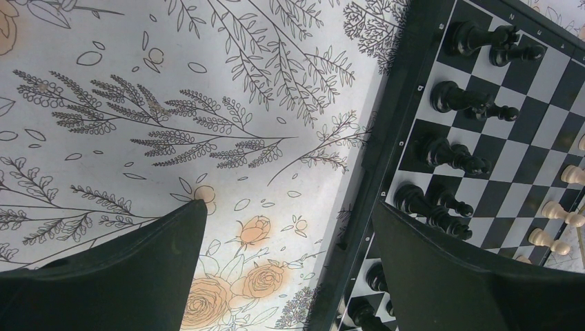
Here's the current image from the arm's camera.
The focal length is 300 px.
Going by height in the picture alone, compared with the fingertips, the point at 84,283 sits lower.
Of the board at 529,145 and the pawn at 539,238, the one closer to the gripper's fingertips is the board.
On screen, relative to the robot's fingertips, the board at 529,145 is higher.
